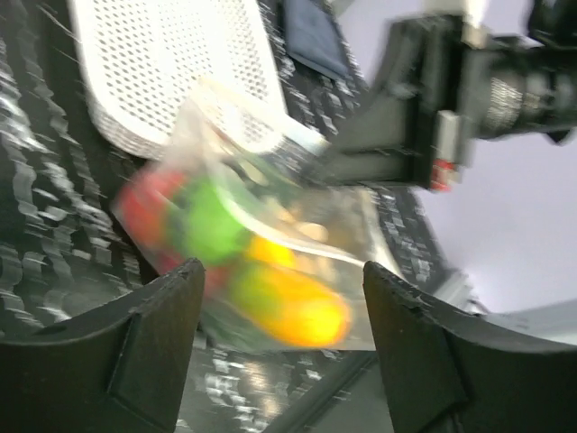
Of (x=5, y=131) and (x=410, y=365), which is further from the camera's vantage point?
(x=5, y=131)

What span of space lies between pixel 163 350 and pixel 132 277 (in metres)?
0.302

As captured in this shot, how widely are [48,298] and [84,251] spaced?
0.053m

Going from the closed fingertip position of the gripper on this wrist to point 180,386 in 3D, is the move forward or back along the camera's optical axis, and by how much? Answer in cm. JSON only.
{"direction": "back", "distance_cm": 3.0}

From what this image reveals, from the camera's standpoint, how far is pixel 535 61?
21.1 centimetres

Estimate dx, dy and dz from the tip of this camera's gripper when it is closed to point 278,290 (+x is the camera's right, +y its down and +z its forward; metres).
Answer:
(-0.007, 0.035, 0.124)

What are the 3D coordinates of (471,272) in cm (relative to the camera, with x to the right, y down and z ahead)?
(44.3, 12.9, 85.0)

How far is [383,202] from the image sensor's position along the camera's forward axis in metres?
0.721

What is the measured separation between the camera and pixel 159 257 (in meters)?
0.346

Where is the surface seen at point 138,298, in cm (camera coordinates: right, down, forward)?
(-4.3, 2.2, 9.8)

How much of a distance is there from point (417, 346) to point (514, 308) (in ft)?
2.928

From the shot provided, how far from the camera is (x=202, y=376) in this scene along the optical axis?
1.275 ft

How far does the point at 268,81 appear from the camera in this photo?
0.491 metres

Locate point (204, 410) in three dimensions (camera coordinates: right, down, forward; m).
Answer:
(-0.093, 0.207, 0.378)

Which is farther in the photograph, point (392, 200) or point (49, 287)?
point (392, 200)

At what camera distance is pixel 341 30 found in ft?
2.875

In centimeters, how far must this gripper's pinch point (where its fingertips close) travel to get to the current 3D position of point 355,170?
11.1

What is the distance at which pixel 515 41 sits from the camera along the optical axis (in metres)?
0.218

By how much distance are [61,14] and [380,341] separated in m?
0.506

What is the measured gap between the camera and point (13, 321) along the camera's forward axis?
30.1 centimetres

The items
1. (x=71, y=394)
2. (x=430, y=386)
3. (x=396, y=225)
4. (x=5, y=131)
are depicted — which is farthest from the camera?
(x=396, y=225)

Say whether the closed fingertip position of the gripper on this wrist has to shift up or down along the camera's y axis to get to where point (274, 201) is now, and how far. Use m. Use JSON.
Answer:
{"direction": "up", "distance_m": 0.033}

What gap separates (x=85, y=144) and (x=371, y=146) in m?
0.321

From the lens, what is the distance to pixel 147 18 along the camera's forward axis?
0.482 metres

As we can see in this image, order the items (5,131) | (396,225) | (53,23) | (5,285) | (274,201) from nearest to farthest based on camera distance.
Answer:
(274,201), (5,285), (5,131), (53,23), (396,225)

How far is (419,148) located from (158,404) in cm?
20.1

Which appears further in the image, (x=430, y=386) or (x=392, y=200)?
(x=392, y=200)
